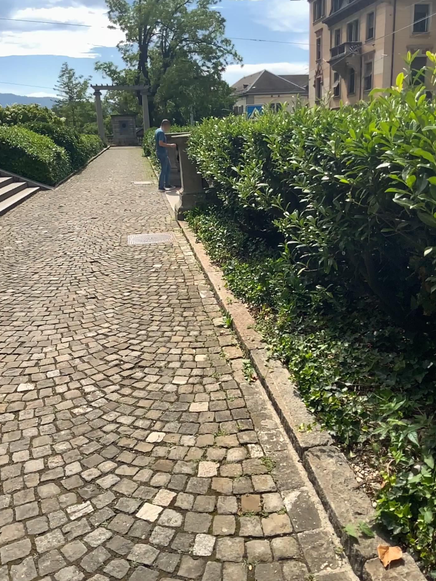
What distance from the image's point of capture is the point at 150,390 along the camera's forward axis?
2.96 metres

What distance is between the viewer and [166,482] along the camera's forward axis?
2165 millimetres

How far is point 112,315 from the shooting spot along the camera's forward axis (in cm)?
420

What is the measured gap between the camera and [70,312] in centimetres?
428

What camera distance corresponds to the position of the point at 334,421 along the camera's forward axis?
2.36 m

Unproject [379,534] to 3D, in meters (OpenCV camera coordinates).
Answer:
(0.55, 0.83, 1.72)

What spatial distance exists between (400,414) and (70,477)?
1.48 meters

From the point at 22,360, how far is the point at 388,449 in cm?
243

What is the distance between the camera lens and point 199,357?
3.36 m

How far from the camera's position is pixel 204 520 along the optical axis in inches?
76.6

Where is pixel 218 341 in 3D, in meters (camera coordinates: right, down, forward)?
(0.00, 0.36, 3.60)

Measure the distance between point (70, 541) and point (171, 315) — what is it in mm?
2415

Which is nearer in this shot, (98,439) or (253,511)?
(253,511)

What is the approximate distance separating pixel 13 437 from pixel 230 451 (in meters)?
1.10

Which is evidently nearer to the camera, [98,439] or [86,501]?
[86,501]

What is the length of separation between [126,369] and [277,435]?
120 centimetres

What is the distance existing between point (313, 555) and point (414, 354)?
1275mm

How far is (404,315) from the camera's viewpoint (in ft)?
9.61

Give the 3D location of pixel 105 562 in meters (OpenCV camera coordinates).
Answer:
(-0.39, 0.95, 1.77)

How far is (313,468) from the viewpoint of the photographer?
2.12 meters
